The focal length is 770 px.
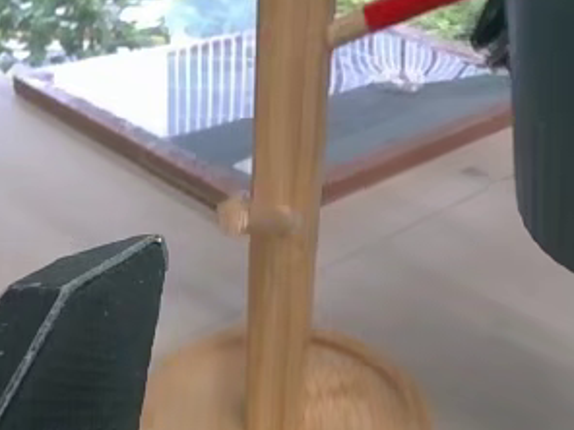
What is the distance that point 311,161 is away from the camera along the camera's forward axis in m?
0.237

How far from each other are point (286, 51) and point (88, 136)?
0.358 meters

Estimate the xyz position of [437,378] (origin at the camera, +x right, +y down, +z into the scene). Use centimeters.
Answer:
(6.6, 7.2, 32.9)

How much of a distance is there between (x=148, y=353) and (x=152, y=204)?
1.233ft

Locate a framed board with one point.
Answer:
(336,121)

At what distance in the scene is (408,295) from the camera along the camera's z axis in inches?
15.29

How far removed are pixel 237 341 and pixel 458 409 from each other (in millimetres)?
96

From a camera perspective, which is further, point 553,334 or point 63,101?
point 63,101

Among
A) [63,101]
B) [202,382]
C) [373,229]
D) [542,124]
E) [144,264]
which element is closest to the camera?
[144,264]

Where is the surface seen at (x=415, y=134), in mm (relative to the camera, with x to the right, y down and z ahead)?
(96, -59, 560)

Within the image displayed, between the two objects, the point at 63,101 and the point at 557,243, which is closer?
the point at 557,243

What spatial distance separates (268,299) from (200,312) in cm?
10.9

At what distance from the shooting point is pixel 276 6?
210 mm

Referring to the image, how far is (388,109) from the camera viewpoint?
0.601m

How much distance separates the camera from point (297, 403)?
0.278 metres

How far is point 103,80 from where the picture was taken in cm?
62.0

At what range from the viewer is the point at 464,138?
0.582m

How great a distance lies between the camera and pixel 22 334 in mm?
70
